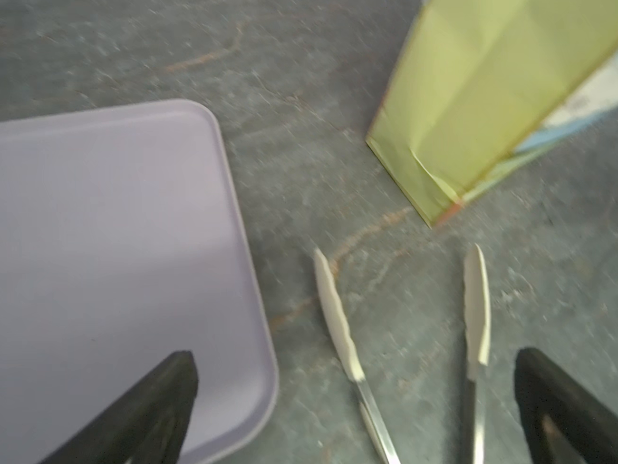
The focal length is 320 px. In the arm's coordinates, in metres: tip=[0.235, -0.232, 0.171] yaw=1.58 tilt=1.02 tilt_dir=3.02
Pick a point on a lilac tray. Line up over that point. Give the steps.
Lilac tray: pixel (67, 253)
Where the gripper would land: (295, 386)
Error right in the picture ≈ -0.171 m
Error up in the picture ≈ 0.078 m
Picture right, in the arm's axes = (cos(yaw), sin(yaw)) = (cos(1.58), sin(1.58)) = (-0.009, 1.000)
Picture up, in the arm's axes = (-sin(yaw), cos(yaw)) = (-1.000, -0.009)
Move = error right * picture right + error up * picture up = -0.171 * (-0.009, 1.000) + 0.078 * (-1.000, -0.009) = (-0.076, -0.172) m
Goal = tip + move = (0.235, -0.232) + (-0.076, -0.172) = (0.159, -0.404) m
Length of the move = sqrt((-0.076)^2 + (-0.172)^2) = 0.188 m
Lined up already (within 0.02 m)? 0.188 >= 0.02, so no
